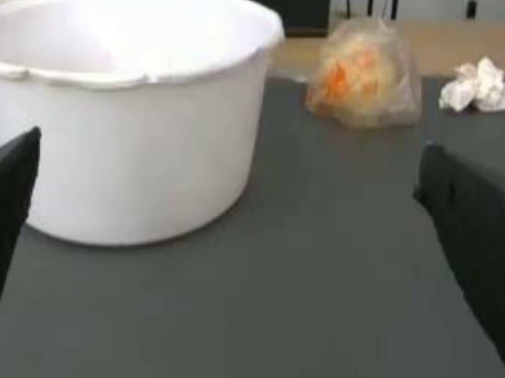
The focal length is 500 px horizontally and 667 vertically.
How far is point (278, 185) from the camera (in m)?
0.374
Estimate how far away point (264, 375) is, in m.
0.237
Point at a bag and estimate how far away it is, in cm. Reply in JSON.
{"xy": [366, 85], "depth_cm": 44.1}
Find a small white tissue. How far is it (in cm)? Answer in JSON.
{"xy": [478, 85], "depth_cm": 48.0}
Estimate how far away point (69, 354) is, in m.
0.248
